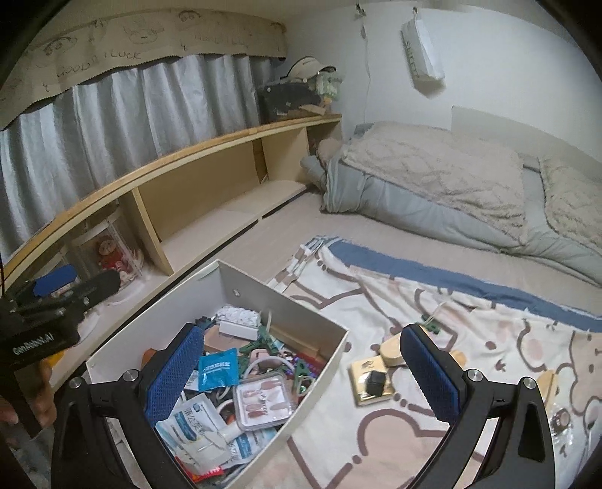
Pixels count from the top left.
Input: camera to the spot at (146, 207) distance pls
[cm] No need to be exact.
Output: 63 centimetres, roughly.
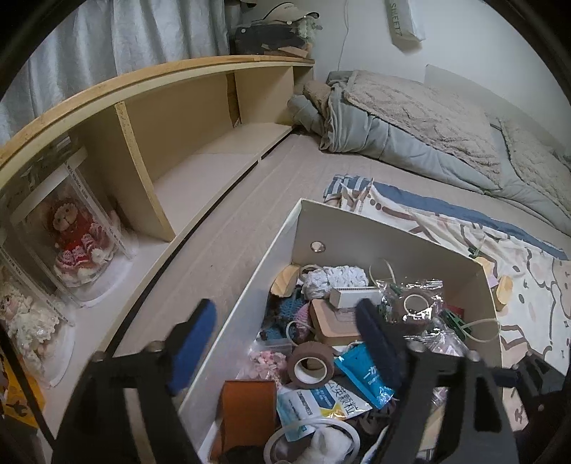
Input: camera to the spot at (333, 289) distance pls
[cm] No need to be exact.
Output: 23 centimetres, roughly.
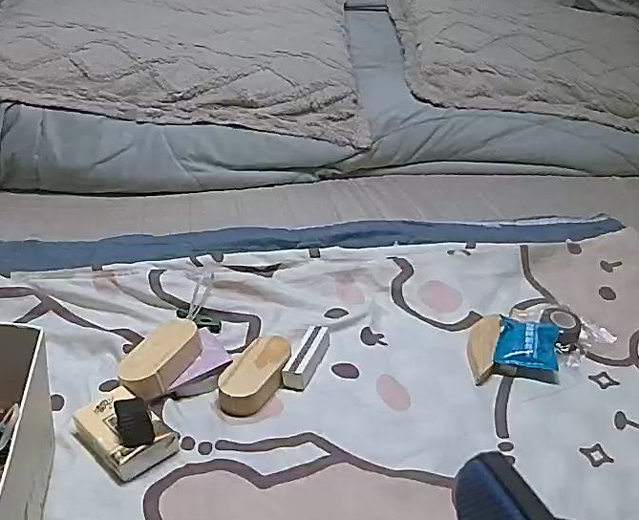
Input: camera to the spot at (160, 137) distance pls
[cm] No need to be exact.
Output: 87 centimetres, roughly.
